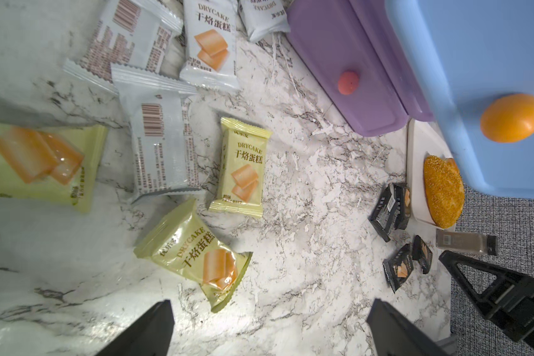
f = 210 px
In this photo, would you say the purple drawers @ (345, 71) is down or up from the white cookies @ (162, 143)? up
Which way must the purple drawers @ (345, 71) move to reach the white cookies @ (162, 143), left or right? left
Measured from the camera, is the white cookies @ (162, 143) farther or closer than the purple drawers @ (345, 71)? closer
